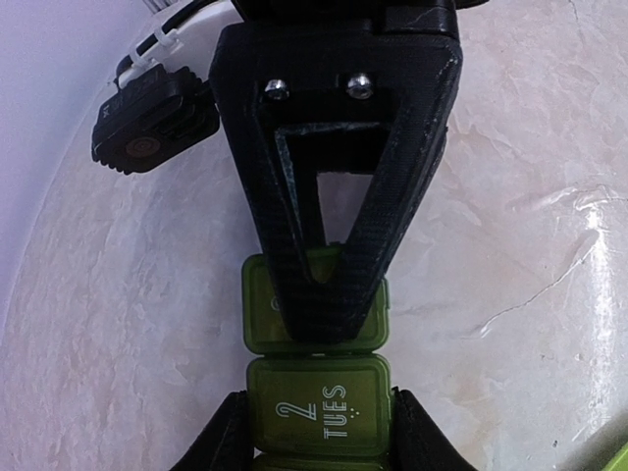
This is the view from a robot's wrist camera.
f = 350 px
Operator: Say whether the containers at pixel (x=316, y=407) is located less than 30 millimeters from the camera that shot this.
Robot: No.
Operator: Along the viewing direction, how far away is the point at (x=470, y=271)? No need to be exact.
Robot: 146 millimeters.
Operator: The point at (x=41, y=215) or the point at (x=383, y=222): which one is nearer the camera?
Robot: The point at (x=383, y=222).
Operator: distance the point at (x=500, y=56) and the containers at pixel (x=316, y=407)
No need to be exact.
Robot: 229 millimeters.
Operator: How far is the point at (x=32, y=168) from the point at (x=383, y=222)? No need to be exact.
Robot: 531 millimeters.
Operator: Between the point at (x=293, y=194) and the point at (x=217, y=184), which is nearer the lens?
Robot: The point at (x=293, y=194).
